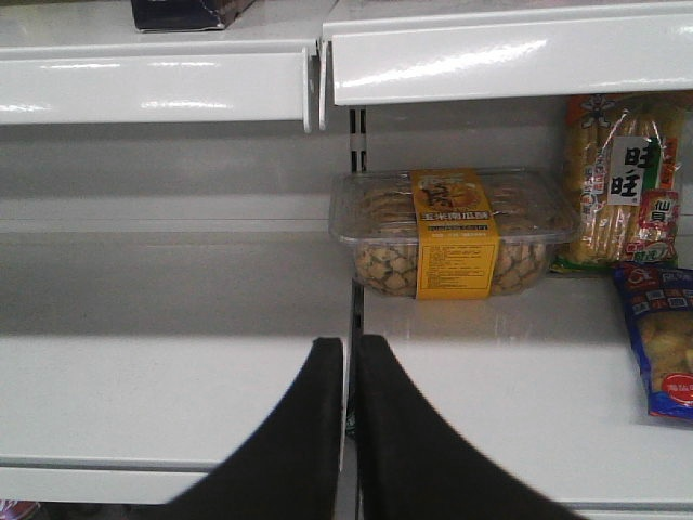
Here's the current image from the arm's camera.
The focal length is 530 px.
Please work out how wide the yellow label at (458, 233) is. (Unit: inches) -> I'd estimate 2.8 in.
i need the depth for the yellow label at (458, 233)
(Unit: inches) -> The camera is 19.3 in from the yellow label at (458, 233).
